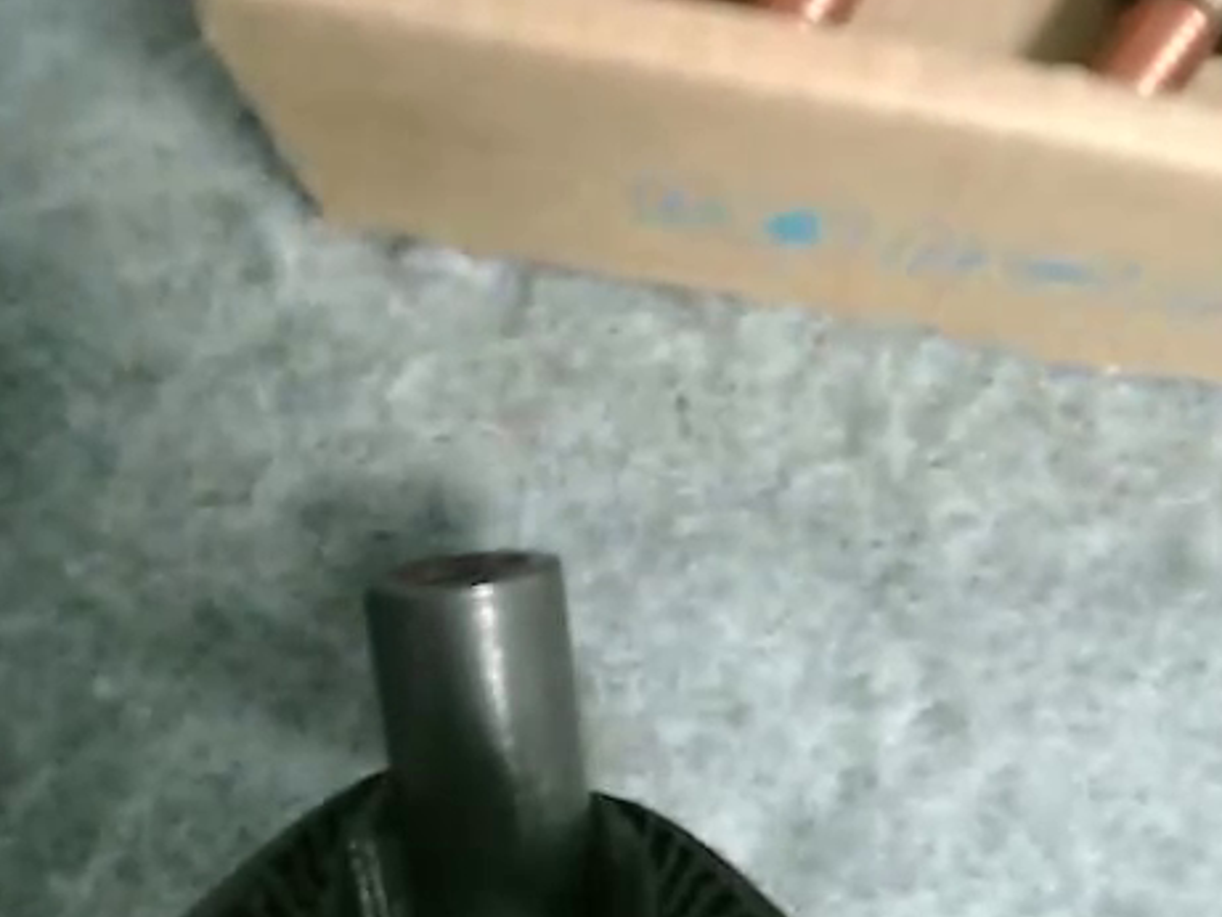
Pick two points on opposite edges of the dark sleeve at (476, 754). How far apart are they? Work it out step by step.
True size ≈ 1.8 cm
Endpoints: (390, 767), (581, 740)
Size in pixels = √((581 − 390)² + (767 − 740)²) = 193 px
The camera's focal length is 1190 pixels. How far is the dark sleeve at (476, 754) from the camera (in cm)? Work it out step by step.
Depth = focal length × true size ÷ size in pixels = 1190 × 1.8 ÷ 193 = 11.1 cm
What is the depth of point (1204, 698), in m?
0.130
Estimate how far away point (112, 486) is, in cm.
12.8
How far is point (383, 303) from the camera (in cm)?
12.9
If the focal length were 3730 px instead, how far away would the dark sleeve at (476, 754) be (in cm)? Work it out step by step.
Depth = focal length × true size ÷ size in pixels = 3730 × 1.8 ÷ 193 = 34.8 cm
